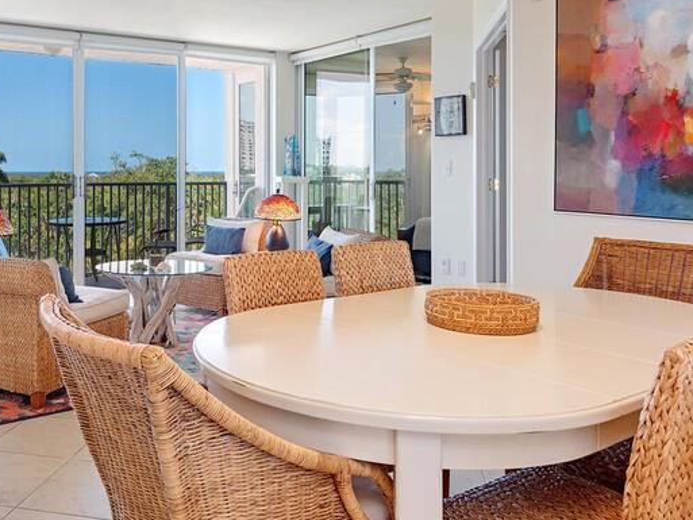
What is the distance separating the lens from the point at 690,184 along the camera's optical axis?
305 centimetres

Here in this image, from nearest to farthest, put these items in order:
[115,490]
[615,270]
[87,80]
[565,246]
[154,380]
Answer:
[154,380] < [115,490] < [615,270] < [565,246] < [87,80]

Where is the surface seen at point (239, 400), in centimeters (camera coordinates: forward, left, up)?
(151, 23, -29)

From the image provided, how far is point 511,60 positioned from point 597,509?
257 cm

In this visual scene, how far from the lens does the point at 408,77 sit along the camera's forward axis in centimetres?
658

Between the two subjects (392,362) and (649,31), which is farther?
(649,31)

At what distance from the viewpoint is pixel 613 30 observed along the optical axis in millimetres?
3192

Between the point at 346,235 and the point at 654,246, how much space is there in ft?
9.15

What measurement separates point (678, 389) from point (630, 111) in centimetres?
222

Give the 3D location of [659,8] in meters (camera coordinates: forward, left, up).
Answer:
(3.03, -1.23, 1.01)

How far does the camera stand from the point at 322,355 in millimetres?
1628

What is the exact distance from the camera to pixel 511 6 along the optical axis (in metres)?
3.67

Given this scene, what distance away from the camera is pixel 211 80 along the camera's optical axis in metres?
7.35

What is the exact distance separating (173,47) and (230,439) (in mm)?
6132

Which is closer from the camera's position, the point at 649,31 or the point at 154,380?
the point at 154,380

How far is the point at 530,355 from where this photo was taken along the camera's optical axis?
1.72 metres

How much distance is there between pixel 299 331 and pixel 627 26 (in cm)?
215

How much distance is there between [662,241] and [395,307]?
148 centimetres

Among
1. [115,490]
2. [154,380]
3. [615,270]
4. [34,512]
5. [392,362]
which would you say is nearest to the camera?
[154,380]

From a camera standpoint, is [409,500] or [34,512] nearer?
[409,500]

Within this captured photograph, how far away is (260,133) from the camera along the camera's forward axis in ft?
25.6

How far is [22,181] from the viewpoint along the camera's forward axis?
6.03 m

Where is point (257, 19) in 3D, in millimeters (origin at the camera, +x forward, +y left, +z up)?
(5838, 748, 2030)
